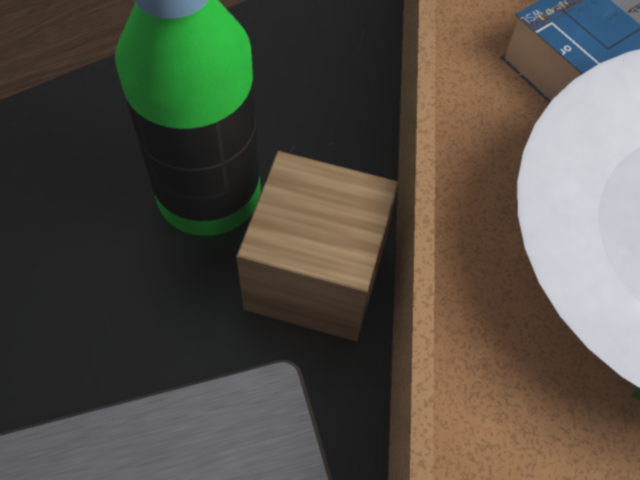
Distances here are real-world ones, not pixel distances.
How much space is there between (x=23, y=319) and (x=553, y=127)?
276 mm

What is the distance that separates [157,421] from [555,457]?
18.1 centimetres

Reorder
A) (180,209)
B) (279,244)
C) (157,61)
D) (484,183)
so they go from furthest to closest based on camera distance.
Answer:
(484,183) > (180,209) > (279,244) > (157,61)

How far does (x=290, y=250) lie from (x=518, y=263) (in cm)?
13.2

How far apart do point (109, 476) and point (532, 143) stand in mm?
245

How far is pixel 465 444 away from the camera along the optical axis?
34.7 cm

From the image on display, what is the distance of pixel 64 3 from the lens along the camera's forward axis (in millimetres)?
1638

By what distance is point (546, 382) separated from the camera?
362mm

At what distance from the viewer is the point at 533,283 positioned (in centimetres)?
38.8

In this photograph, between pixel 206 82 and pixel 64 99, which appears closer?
pixel 206 82

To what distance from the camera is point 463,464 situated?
342 millimetres

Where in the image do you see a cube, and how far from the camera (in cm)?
(315, 244), 33.1 cm

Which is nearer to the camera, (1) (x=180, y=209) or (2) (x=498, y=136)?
(1) (x=180, y=209)

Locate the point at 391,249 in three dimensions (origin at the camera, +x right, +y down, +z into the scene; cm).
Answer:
(3.8, 0.5, 39.8)

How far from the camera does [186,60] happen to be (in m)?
0.295

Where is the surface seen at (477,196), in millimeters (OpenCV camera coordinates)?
(86, -24, 412)

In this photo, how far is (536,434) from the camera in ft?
1.148

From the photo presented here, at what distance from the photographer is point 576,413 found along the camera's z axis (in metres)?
0.355
